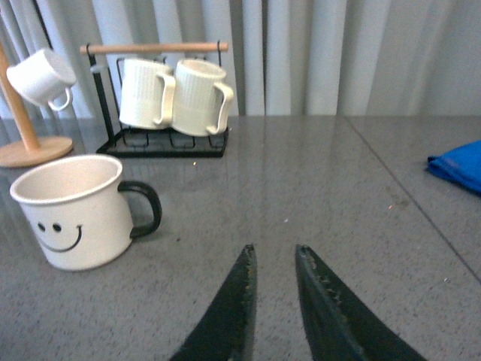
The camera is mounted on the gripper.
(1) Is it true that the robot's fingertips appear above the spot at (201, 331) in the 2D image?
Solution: yes
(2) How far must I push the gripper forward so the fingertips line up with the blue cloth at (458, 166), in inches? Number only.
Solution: 11.2
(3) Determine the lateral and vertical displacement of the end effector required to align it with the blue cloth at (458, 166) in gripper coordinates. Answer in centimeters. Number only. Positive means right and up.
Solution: (28.5, -11.1)
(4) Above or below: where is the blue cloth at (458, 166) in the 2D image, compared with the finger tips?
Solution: above
